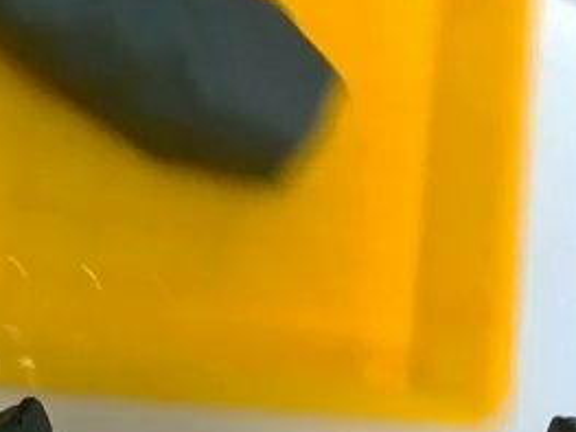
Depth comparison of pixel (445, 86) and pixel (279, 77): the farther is pixel (445, 86).
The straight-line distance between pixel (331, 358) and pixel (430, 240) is 0.070 m.
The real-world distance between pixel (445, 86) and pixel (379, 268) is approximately 0.088 m.
